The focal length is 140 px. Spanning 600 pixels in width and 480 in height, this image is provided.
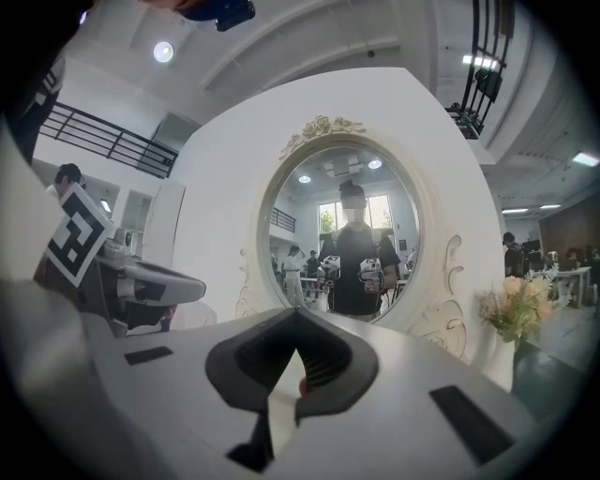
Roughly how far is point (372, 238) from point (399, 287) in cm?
13.0

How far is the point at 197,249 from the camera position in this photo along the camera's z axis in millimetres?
765

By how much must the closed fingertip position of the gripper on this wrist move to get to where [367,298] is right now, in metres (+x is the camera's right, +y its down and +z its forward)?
(0.168, 0.090, 0.196)

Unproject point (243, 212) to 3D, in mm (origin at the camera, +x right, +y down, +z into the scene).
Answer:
(-232, -107, 559)

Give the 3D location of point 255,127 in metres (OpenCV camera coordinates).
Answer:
(-0.259, -0.660, 0.693)

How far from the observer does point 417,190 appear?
252 millimetres

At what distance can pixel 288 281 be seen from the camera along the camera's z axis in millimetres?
409

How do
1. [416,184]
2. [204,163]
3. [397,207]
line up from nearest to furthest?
[416,184] < [397,207] < [204,163]

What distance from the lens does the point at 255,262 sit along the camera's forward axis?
1.459 feet

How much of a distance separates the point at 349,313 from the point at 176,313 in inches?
42.31

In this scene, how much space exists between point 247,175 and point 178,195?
1233 millimetres

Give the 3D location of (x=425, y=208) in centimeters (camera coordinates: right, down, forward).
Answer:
(26.8, -6.3, 23.9)

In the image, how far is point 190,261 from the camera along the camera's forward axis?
80.7 centimetres

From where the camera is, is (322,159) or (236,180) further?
(236,180)

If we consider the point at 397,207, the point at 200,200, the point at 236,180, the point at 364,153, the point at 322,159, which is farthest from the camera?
the point at 200,200

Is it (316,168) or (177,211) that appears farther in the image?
(177,211)

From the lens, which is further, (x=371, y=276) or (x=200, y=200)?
(x=200, y=200)

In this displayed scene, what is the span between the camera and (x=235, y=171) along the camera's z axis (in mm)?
673

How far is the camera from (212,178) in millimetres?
839

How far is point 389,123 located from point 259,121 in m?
0.733

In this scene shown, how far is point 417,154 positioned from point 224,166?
0.951 m

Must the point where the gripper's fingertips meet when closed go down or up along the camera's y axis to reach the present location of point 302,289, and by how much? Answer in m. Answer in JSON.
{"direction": "down", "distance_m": 0.091}

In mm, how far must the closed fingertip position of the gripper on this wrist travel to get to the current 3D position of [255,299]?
383

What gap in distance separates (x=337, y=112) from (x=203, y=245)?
2.963ft

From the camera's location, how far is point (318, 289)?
365 millimetres

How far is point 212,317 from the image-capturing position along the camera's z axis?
59.3 cm

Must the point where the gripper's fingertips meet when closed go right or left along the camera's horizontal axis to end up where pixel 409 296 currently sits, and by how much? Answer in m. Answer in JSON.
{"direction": "right", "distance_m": 0.236}
